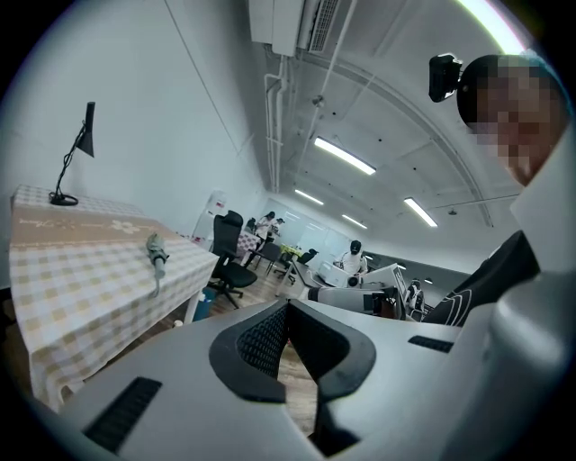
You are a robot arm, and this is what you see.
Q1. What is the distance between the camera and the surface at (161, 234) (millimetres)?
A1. 689

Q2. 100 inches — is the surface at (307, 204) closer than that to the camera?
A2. No.

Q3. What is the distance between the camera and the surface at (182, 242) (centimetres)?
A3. 77

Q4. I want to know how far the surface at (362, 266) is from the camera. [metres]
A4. 1.94

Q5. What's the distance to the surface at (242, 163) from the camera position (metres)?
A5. 2.69

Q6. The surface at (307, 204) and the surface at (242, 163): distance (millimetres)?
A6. 3350

